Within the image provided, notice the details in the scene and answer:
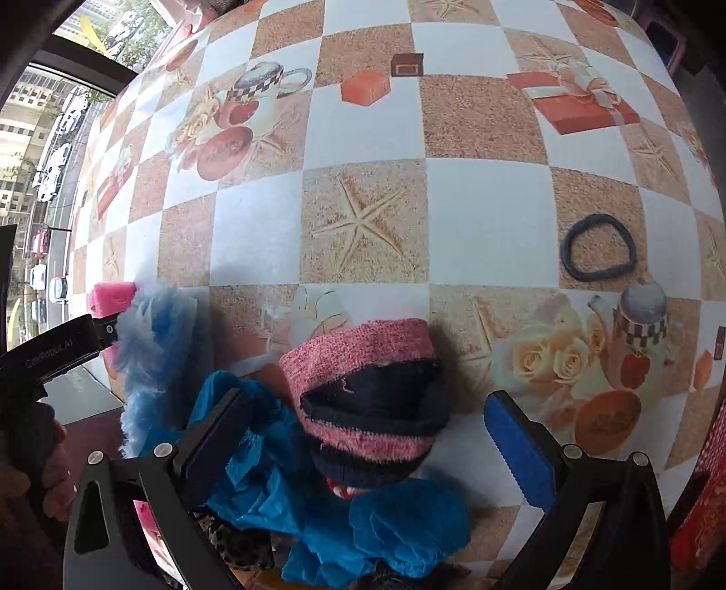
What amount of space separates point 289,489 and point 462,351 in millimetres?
104

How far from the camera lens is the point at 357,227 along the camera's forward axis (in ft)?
0.43

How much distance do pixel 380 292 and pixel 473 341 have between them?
1.94 inches

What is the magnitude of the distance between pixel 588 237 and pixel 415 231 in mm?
91

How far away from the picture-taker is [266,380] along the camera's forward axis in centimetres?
15.0

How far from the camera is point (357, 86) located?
127mm

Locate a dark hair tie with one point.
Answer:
[597,248]

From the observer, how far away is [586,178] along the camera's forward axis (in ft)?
0.33

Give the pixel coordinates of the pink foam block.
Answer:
[111,297]

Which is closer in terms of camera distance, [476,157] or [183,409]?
[476,157]

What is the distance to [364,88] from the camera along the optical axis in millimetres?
126

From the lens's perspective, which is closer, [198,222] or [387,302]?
[387,302]

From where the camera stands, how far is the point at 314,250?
138 mm

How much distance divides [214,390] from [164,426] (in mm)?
77

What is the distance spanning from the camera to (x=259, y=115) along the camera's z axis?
0.14m

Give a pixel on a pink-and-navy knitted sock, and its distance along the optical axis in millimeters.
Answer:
(368,400), 93 millimeters

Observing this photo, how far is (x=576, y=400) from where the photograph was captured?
0.361 feet

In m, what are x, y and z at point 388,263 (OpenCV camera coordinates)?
(0.010, -0.022, 0.130)

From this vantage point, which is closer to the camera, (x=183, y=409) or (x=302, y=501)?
(x=302, y=501)

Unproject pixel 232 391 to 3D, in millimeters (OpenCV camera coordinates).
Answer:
(-54, 33, 101)
